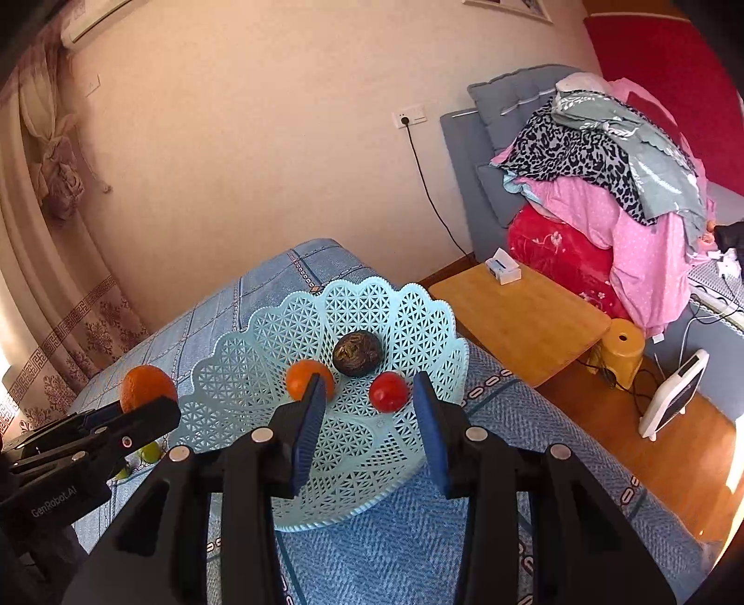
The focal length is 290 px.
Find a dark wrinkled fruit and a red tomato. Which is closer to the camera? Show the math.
Dark wrinkled fruit: at (357, 353), depth ≈ 21.8 cm
Red tomato: at (388, 389), depth ≈ 18.1 cm
Compare the depths: 18.1 < 21.8
Closer: red tomato
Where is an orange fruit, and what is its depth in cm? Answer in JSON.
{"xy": [145, 383], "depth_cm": 11.4}
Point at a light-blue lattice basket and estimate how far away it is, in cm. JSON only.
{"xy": [368, 450], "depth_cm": 17.0}
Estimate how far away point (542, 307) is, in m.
0.80
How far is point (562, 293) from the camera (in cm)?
80.7
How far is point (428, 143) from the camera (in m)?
1.22
